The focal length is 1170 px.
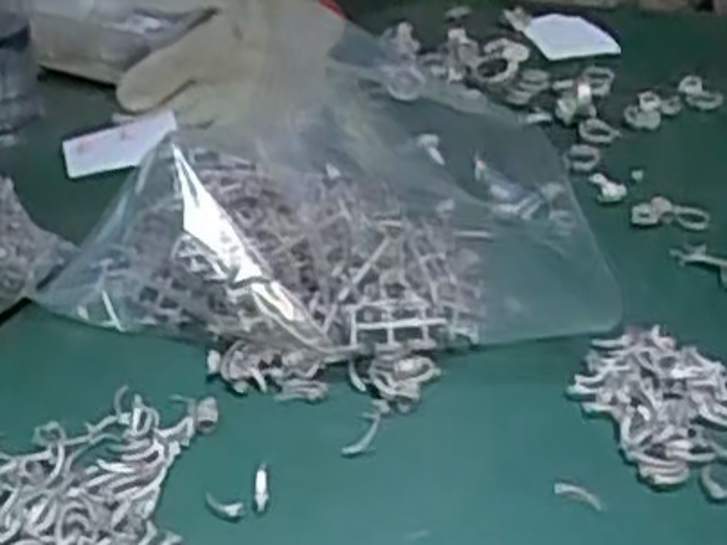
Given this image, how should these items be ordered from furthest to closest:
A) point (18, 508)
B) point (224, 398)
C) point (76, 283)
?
1. point (76, 283)
2. point (224, 398)
3. point (18, 508)

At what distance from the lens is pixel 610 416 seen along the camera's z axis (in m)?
0.539

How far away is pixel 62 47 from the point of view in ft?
2.704

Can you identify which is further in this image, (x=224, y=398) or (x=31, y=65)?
(x=31, y=65)

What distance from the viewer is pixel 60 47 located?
82.4 centimetres

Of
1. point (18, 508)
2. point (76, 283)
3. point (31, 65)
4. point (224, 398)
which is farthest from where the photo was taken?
point (31, 65)

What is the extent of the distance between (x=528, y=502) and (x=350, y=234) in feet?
0.511

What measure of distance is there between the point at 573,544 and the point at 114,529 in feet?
0.600

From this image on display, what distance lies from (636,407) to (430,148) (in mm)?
257

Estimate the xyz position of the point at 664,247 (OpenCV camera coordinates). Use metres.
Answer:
(0.161, -0.014, 0.655)

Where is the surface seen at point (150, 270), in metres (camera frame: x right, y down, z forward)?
(-0.112, -0.001, 0.609)

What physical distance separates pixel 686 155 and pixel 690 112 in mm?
68

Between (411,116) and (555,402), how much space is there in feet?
0.876

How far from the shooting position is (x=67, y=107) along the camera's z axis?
2.602ft

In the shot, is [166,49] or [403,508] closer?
[403,508]

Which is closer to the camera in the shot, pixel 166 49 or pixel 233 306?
pixel 233 306

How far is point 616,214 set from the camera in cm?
68.5

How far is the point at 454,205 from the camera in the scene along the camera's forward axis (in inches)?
25.95

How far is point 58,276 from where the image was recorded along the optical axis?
0.622 m

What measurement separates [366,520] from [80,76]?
18.49 inches

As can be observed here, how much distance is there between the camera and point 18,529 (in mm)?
462

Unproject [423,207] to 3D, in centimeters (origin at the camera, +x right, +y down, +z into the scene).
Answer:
(3.2, -3.5, 63.5)

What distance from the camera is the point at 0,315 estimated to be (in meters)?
0.579
